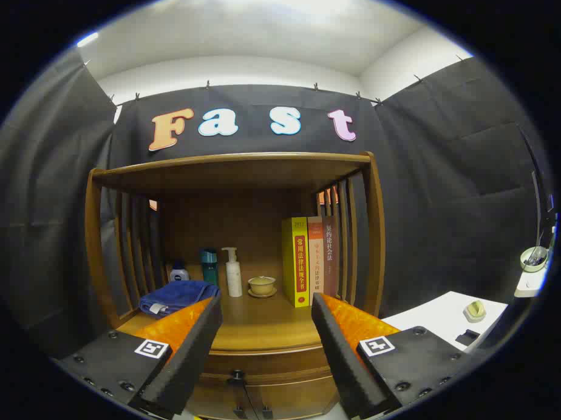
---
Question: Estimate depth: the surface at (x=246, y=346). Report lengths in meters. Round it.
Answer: 0.29 metres

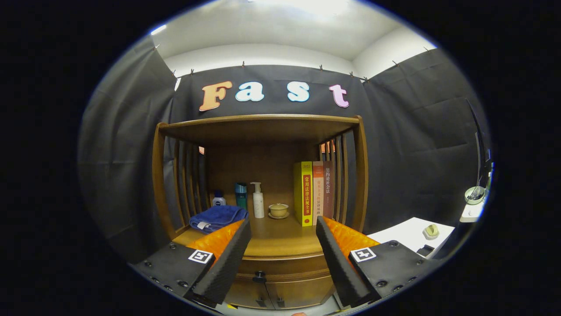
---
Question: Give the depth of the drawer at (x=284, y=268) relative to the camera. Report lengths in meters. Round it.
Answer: 0.29 metres

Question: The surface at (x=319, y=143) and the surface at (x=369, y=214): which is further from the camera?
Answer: The surface at (x=369, y=214)

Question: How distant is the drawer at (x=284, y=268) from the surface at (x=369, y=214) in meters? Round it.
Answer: 0.79 metres

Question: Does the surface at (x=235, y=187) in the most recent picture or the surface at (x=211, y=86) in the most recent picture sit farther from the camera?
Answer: The surface at (x=211, y=86) in the most recent picture

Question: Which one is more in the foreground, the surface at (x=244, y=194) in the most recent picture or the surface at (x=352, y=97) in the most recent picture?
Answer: The surface at (x=244, y=194) in the most recent picture

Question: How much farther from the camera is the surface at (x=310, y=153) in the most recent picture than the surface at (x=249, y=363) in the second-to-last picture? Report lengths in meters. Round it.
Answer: 0.43 metres

